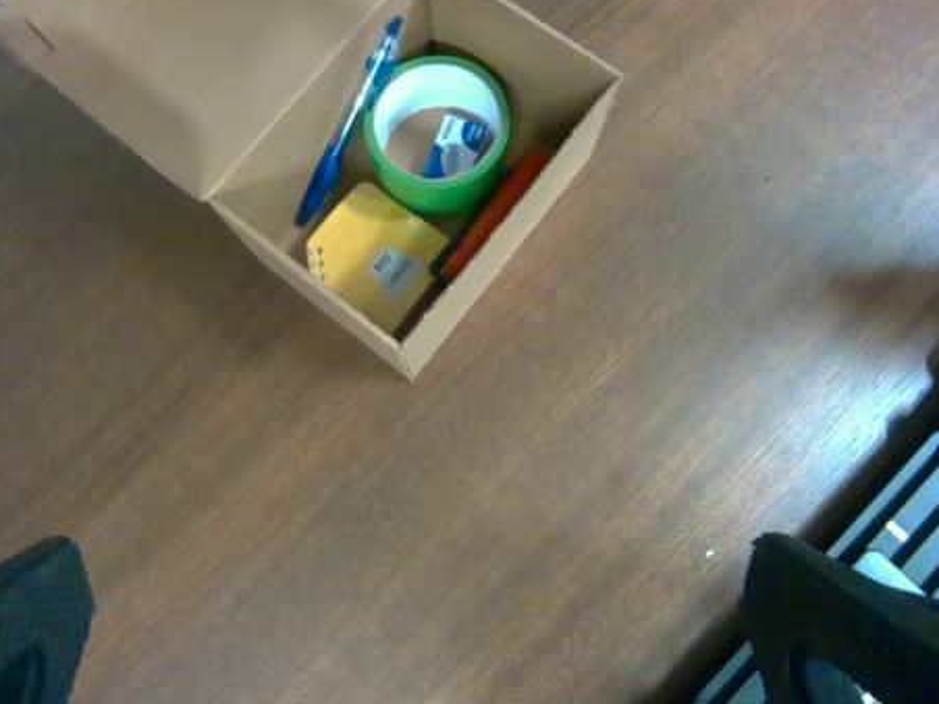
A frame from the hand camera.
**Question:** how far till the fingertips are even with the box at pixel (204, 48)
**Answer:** 33 cm ahead.

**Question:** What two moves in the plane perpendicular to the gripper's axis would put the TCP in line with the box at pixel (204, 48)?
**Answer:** It's 12 cm to the left and 5 cm up in the gripper's frame.

